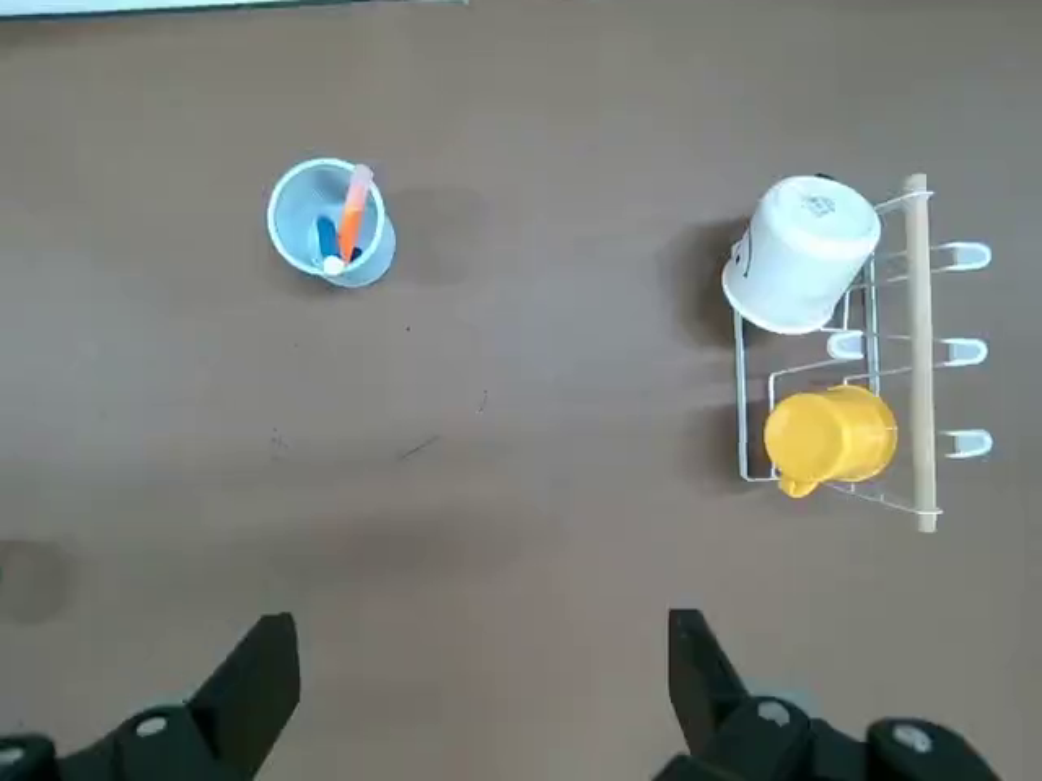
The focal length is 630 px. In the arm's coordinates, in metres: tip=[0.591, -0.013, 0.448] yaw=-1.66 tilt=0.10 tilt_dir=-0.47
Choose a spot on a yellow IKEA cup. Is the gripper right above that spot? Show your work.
Yellow IKEA cup: pixel (837, 431)
Where the gripper would land: (499, 439)
Gap right in the picture ≈ 0.236 m
Gap up in the picture ≈ 0.018 m
Picture right, in the arm's axes = (cos(yaw), sin(yaw)) = (cos(-1.66), sin(-1.66)) = (-0.089, -0.996)
Picture up, in the arm's axes = (-sin(yaw), cos(yaw)) = (0.996, -0.089)
Move = gap right × picture right + gap up × picture up = 0.236 × (-0.089, -0.996) + 0.018 × (0.996, -0.089) = (-0.003, -0.237) m
Goal = tip + move = (0.591, -0.013) + (-0.003, -0.237) = (0.588, -0.250) m
Distance to move = √((-0.003)² + (-0.237)²) = 0.237 m
Lined up (within 0.02 m)? 0.237 ≥ 0.02, so no
